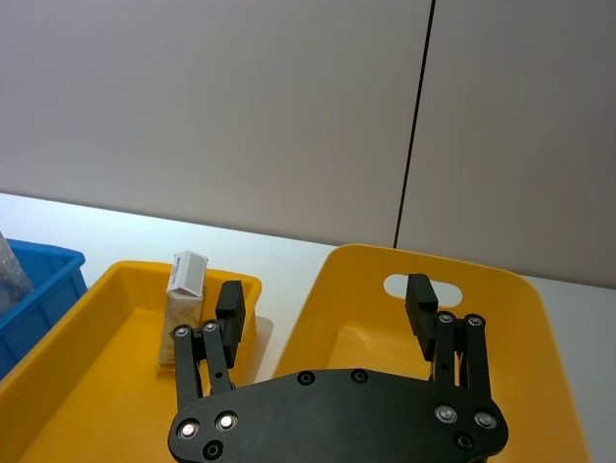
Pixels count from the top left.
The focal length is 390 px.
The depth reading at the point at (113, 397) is 379 mm.
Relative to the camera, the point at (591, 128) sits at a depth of 423 mm.
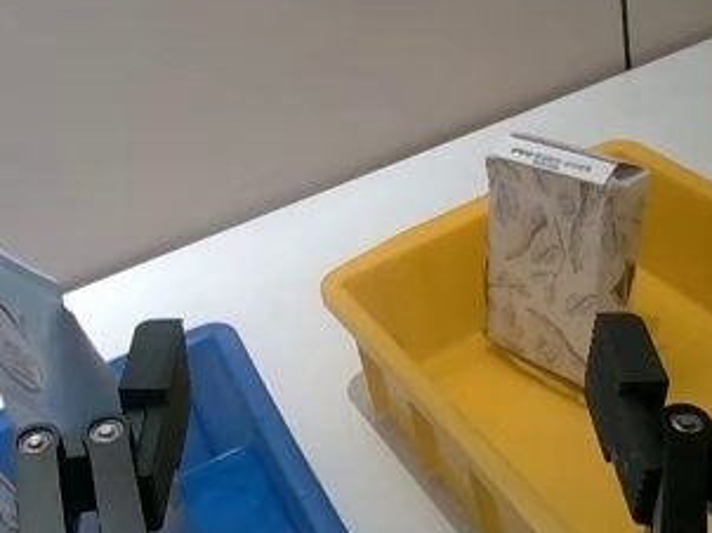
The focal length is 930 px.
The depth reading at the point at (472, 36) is 641 mm.
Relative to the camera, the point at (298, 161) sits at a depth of 624 mm.
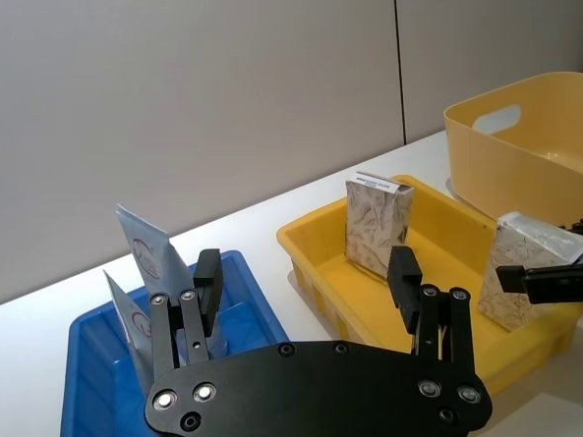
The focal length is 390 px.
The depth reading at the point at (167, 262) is 287 mm.
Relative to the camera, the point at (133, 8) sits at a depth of 428 mm.
